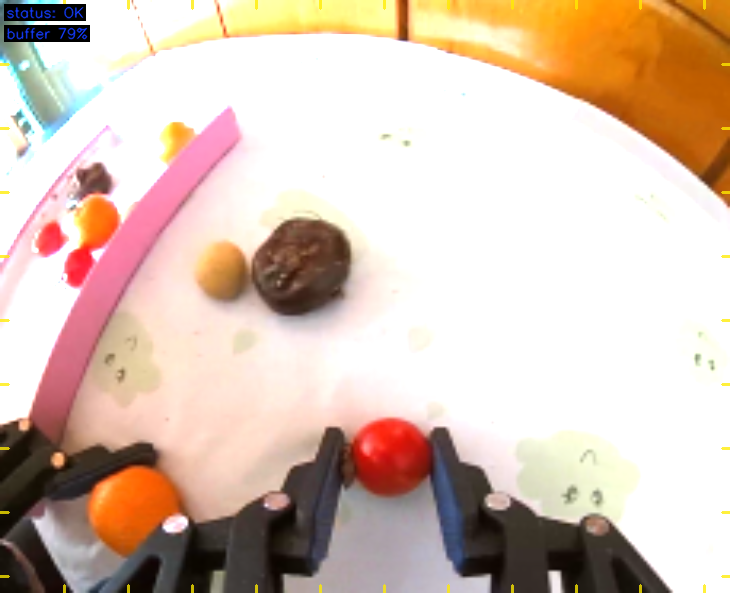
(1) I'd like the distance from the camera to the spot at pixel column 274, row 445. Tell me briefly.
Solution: Close to 12.1 cm.
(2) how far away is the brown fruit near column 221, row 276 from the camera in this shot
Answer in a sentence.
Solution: The camera is 14.3 cm from the brown fruit near column 221, row 276.
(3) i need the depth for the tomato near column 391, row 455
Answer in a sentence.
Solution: It's about 9.8 cm away.
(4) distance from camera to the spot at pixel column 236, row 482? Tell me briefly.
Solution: About 11.3 cm from the camera.
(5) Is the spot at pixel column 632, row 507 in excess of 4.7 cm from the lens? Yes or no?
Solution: Yes.
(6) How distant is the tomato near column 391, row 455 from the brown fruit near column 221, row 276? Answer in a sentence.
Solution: I'd say 10.5 cm.
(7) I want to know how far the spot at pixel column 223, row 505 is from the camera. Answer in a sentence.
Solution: The depth is 10.8 cm.
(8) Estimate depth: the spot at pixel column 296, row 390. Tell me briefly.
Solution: Roughly 13.2 cm from the viewpoint.
